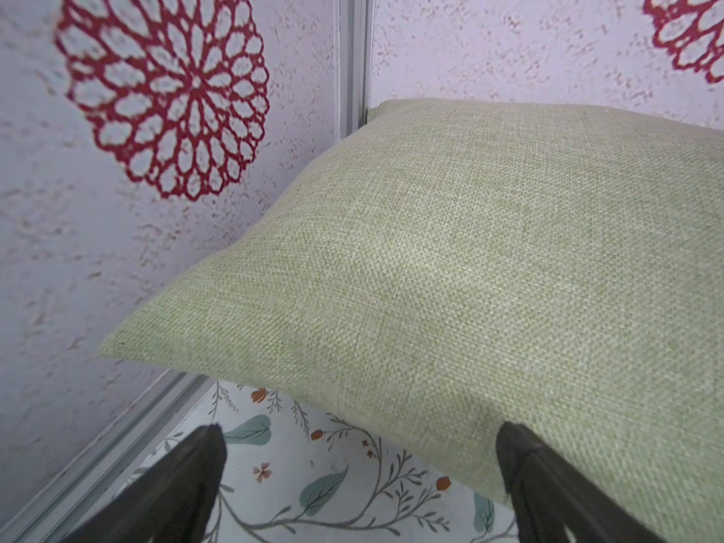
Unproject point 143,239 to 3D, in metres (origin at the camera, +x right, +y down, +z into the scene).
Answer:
(-0.165, -0.023, 0.235)

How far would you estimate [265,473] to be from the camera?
0.180 metres

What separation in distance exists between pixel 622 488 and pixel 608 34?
37.5 cm

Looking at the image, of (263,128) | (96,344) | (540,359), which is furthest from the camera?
(263,128)

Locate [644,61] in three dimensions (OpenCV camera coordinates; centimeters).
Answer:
(27.5, -19.1, 28.7)

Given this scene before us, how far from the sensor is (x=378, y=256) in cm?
13.3

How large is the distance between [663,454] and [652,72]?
358 millimetres

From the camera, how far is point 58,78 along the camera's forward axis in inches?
6.59

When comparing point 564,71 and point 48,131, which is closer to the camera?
point 48,131

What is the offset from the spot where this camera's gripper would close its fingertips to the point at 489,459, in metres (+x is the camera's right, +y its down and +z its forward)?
(0.045, 0.016, 0.016)

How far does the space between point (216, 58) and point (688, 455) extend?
345 mm

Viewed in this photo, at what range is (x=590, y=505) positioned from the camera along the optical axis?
0.060m

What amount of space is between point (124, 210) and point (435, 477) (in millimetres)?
264

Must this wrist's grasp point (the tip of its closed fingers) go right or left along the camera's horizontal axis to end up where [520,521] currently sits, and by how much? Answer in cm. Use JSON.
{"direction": "right", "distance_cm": 4.1}

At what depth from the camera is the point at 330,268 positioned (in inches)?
5.33

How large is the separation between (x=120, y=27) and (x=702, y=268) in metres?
0.320

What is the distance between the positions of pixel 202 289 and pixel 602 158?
221mm

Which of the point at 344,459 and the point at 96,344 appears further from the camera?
the point at 96,344

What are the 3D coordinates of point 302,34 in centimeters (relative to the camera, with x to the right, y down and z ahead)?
(-6.4, -23.9, 32.7)

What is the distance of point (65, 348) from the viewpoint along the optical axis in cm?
21.0

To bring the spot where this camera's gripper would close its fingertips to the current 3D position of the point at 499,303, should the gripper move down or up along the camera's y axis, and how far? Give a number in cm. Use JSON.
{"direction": "up", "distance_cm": 3.8}

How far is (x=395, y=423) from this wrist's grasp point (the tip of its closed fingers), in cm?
3.1

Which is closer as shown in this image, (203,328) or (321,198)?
(203,328)

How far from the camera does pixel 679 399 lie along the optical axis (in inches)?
3.93

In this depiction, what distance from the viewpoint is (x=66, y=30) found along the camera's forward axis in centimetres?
16.5

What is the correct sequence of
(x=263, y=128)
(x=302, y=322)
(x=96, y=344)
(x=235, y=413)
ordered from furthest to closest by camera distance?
(x=263, y=128), (x=96, y=344), (x=235, y=413), (x=302, y=322)

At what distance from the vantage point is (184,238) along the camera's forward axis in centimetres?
26.7
